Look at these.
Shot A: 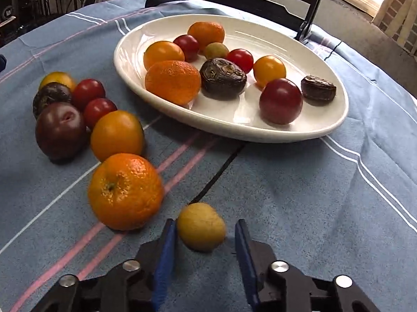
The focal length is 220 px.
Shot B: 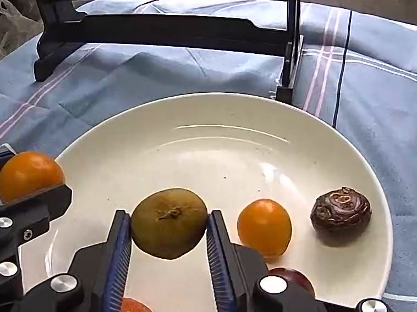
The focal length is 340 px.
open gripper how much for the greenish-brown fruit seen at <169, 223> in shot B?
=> 2.6 centimetres
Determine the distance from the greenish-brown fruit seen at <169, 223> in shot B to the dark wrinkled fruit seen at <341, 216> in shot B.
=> 13.8 centimetres
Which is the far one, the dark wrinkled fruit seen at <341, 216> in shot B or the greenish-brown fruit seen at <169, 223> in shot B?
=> the dark wrinkled fruit
